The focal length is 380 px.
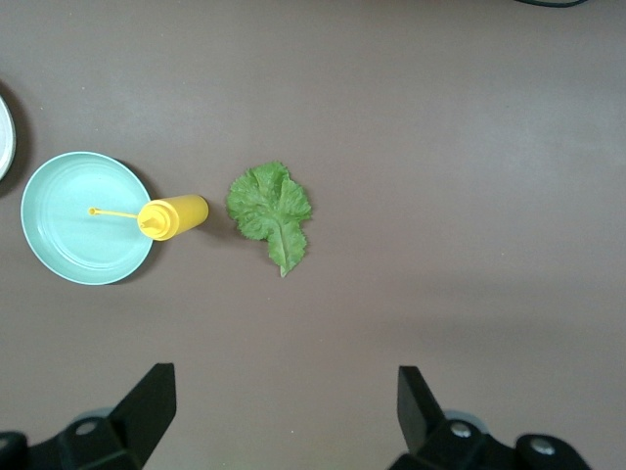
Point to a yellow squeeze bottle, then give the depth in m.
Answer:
(173, 216), 0.436 m

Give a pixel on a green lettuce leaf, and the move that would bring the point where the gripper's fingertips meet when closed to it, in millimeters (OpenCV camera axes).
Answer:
(272, 211), offset (-53, -98, 399)

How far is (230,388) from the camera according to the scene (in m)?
0.622

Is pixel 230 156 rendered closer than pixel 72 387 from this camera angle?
Yes

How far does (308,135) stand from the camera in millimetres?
557

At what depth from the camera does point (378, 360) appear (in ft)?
2.002

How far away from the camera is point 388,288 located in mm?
592

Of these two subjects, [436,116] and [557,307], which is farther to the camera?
[557,307]

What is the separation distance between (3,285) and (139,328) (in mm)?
226

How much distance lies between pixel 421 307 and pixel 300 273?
197 millimetres

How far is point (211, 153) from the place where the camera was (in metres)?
0.563

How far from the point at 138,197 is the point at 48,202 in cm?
14.2

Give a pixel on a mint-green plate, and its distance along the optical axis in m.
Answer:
(83, 229), 0.579 m

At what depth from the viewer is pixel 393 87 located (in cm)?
54.5

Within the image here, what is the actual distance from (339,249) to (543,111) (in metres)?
0.360

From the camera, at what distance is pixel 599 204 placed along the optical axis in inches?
22.34

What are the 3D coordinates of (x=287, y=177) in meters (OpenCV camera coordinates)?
(-0.042, -0.087, 0.558)

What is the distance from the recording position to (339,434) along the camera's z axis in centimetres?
63.2

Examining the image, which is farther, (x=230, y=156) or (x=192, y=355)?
(x=192, y=355)

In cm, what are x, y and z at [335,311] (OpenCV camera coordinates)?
(3.1, 11.8, 59.8)
